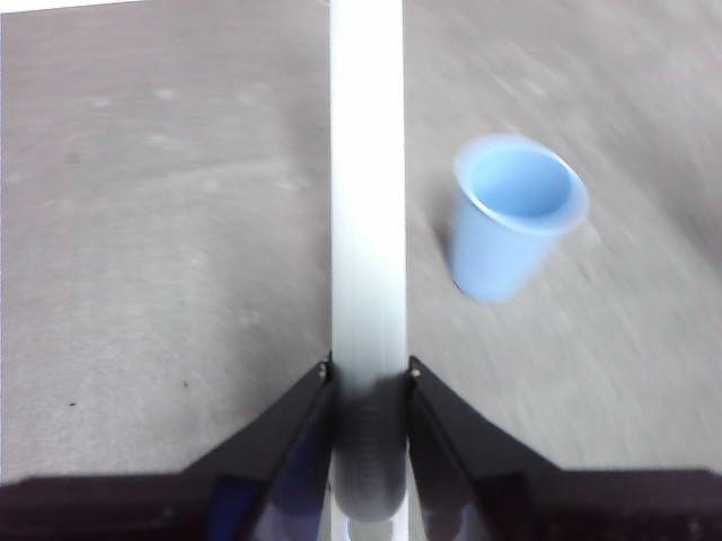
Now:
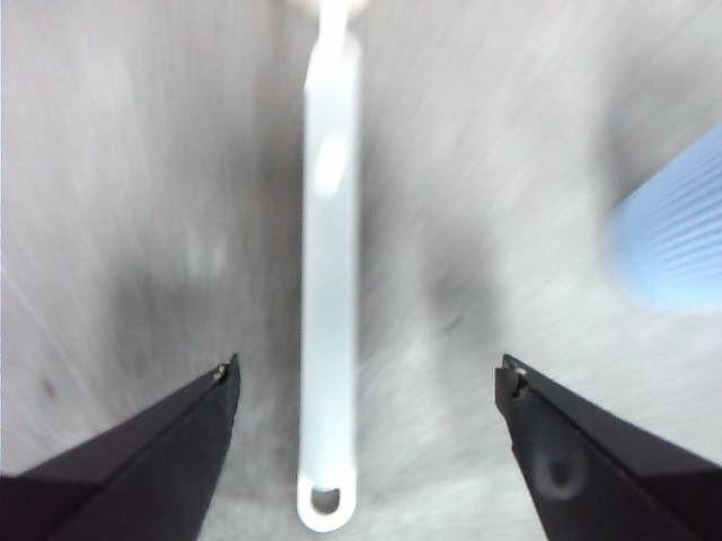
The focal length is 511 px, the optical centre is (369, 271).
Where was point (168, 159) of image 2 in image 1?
[223, 275]
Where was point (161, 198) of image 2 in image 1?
[223, 293]
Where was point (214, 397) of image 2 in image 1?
on the gripper
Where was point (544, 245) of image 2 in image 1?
[424, 281]
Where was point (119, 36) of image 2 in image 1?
[193, 227]
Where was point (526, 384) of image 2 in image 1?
on the gripper
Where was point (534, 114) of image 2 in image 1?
[407, 222]
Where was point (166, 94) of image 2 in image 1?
[218, 247]
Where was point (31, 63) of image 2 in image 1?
[153, 246]
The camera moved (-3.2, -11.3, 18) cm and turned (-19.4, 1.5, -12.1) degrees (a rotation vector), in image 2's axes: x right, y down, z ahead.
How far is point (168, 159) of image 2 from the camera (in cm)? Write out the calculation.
Same point in image 1: (223, 275)
Lens distortion: small
Corrected for the turn = (223, 275) rotated by (19.4, -1.5, 12.1) degrees = (220, 60)
Shift in y = 60 − 159 = -99 px
Pixels from centre = 60 − 271 = -211 px
Depth = (focal length × move down − pixels from centre × move ahead) / shift = (511 × (-11.3) − (-211) × 18) / (-99) = (-5774.3 − (-3798)) / (-99) = -1976.3 / (-99) = 20.0 cm
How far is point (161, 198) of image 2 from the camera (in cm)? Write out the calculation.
Same point in image 1: (223, 293)
Lens distortion: small
Corrected for the turn = (223, 293) rotated by (19.4, -1.5, 12.1) degrees = (218, 81)
Shift in y = 81 − 198 = -117 px
Pixels from centre = 81 − 271 = -190 px
Depth = (focal length × move down − pixels from centre × move ahead) / shift = (511 × (-11.3) − (-190) × 18) / (-117) = (-5774.3 − (-3420)) / (-117) = -2354.3 / (-117) = 20.1 cm
